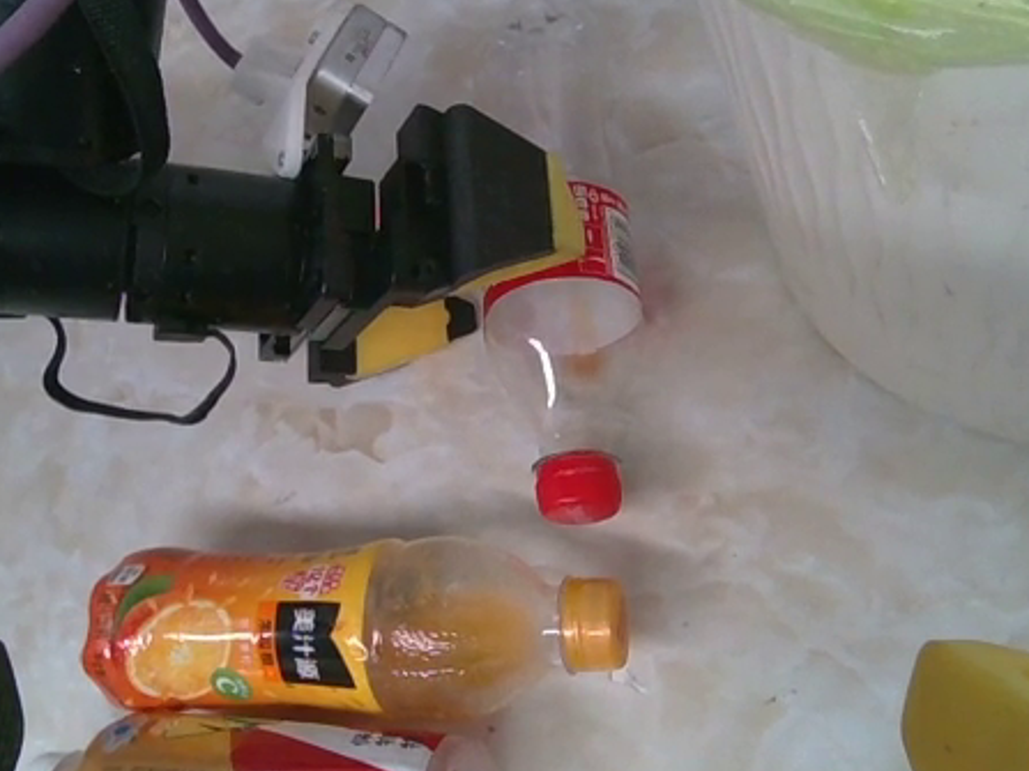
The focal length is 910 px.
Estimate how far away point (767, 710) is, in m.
0.302
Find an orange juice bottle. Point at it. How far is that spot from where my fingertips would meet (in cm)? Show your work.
Where the fingertips would meet: pixel (462, 687), depth ≈ 9.3 cm
Orange juice bottle: pixel (344, 638), depth ≈ 30.4 cm
Forward = object depth − fingertip depth = 30.4 − 9.3 = 21.1 cm
Right of the fingertips ≈ -3.8 cm
Down from the fingertips ≈ 6.3 cm
Distance = √(forward² + right² + down²) = √(21.1² + (-3.8)² + 6.3²) = 22.3 cm
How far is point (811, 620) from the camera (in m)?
0.308
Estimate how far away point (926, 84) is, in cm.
16.9
